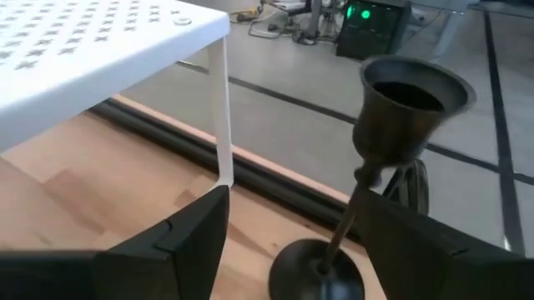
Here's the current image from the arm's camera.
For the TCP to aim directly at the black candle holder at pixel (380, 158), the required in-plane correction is 27 millimetres right and 22 millimetres up.
